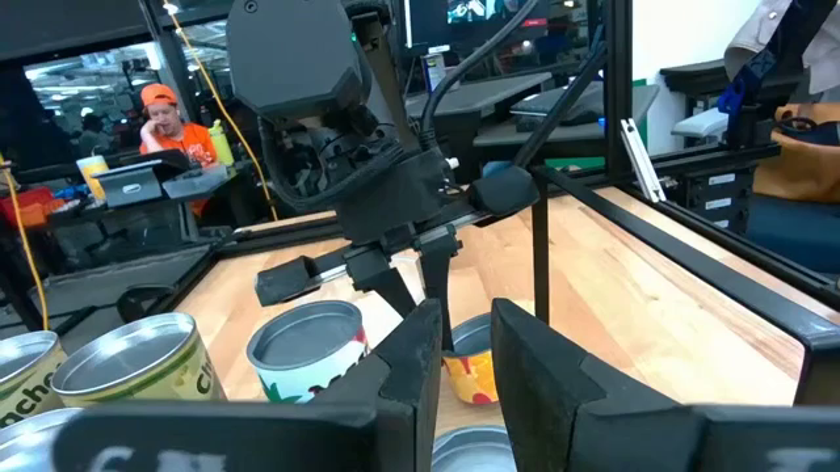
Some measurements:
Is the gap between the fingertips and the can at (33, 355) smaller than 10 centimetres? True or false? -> False.
